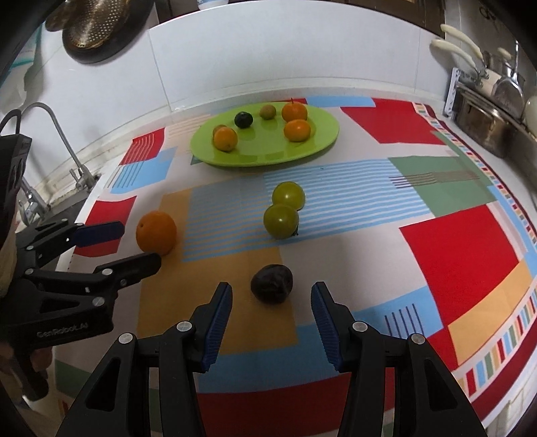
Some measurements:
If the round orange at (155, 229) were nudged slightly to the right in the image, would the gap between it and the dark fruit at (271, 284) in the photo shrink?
Yes.
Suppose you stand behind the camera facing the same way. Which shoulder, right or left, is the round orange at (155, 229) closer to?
Left.
